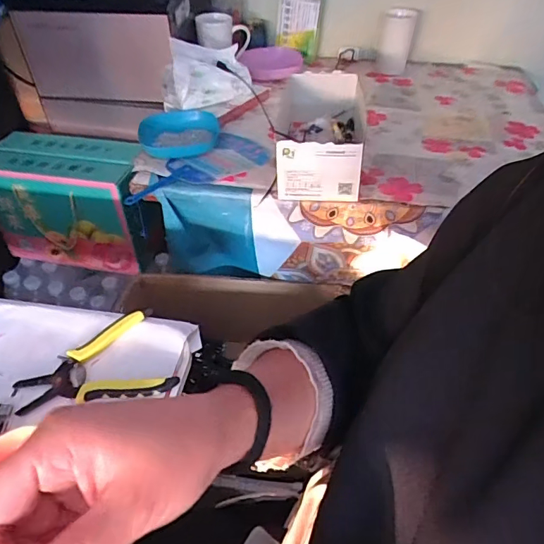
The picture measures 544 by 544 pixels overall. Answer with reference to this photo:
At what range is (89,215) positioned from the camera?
2.969ft

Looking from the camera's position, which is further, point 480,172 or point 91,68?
point 91,68

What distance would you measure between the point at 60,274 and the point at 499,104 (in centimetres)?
99.1

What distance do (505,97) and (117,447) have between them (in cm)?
98.3

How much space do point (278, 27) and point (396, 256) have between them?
24.88 inches

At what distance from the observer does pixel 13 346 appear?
52.8 cm

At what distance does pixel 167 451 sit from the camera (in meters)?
0.213

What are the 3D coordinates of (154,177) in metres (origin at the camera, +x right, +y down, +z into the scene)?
(-0.186, -0.149, 0.729)

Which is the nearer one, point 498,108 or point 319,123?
point 319,123

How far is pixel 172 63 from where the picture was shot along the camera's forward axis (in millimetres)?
819

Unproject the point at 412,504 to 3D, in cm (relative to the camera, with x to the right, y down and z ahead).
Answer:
(7.6, 12.5, 24.7)

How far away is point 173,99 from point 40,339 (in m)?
0.512

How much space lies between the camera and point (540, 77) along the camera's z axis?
3.213 feet

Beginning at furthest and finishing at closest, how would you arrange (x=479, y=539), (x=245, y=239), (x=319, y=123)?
(x=245, y=239)
(x=319, y=123)
(x=479, y=539)

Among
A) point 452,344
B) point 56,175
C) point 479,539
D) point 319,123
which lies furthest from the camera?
point 56,175

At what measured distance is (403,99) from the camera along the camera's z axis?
0.936 metres

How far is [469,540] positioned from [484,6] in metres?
1.176

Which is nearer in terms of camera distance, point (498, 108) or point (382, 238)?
point (382, 238)

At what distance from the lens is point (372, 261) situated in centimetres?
76.6

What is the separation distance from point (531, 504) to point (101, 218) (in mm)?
864

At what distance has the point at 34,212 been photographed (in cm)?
93.5

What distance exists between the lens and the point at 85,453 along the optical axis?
0.650ft

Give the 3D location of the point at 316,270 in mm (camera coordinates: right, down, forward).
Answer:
(77, -2, 800)
